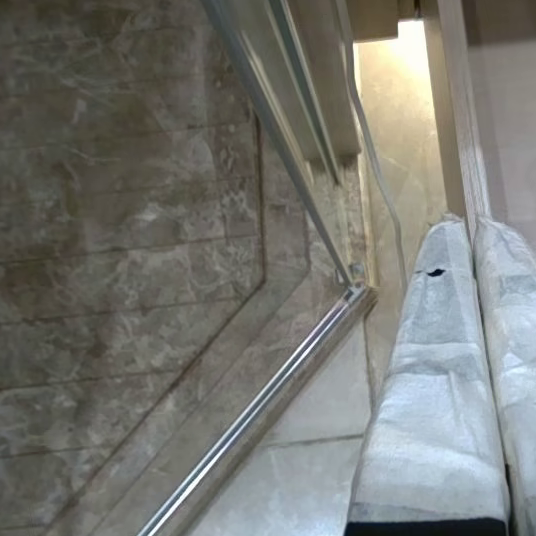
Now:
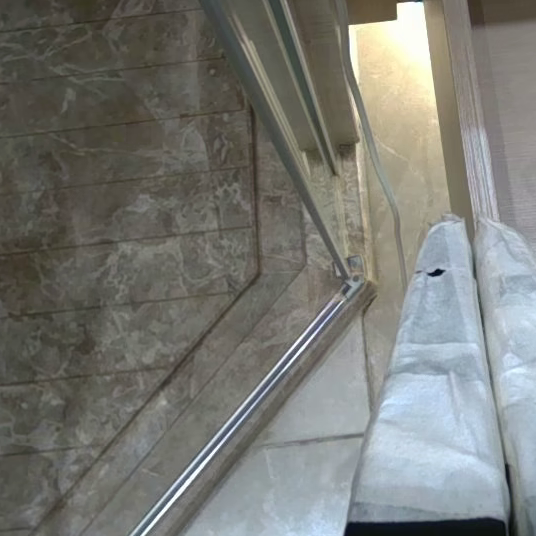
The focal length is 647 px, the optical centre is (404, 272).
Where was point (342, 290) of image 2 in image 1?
[345, 296]
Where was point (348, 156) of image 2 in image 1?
[350, 166]
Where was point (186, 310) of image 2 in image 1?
[194, 315]
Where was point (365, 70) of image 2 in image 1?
[367, 83]
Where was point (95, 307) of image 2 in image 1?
[106, 312]
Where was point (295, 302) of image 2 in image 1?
[299, 307]
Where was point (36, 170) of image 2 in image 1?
[48, 179]
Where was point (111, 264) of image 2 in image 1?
[121, 270]
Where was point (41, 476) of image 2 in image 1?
[54, 475]
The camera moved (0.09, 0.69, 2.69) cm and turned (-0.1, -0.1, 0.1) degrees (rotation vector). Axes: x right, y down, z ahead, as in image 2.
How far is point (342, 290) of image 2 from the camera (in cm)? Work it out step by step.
Same point in image 1: (345, 296)
Lens distortion: small
Corrected for the turn = (345, 296) rotated by (0.1, 0.1, -0.1) degrees = (346, 295)
Disparity in y = 295 - 290 = 5 px, too small to triangulate
Depth by eye ≈ 72.2 cm
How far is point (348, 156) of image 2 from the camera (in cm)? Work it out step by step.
Same point in image 1: (350, 166)
Lens distortion: small
Corrected for the turn = (350, 166) rotated by (0.1, 0.1, -0.1) degrees = (351, 165)
Disparity in y = 165 - 156 = 9 px, too small to triangulate
Depth by eye ≈ 76.9 cm
